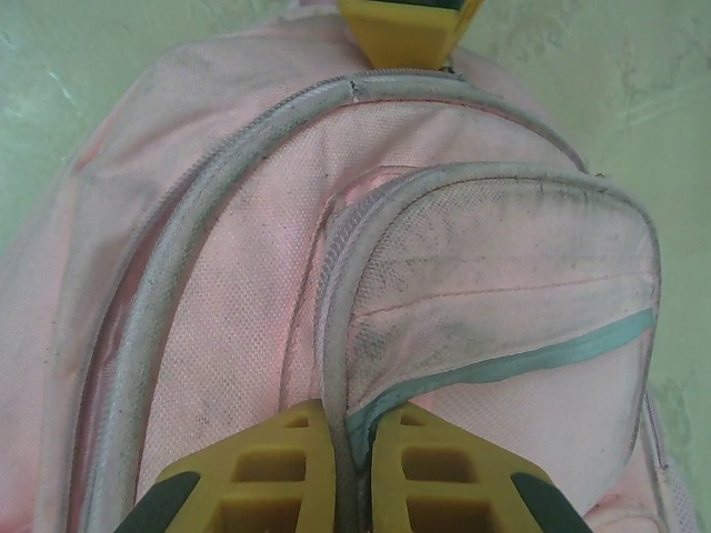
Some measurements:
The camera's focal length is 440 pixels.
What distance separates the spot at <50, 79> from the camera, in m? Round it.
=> 0.20
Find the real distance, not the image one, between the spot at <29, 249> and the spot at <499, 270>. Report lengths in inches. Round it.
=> 7
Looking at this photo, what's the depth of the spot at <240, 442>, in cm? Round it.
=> 7
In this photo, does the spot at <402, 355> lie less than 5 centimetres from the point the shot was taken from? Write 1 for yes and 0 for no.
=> 0
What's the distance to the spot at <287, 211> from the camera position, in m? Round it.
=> 0.10
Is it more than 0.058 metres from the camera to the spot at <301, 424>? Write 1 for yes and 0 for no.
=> 1
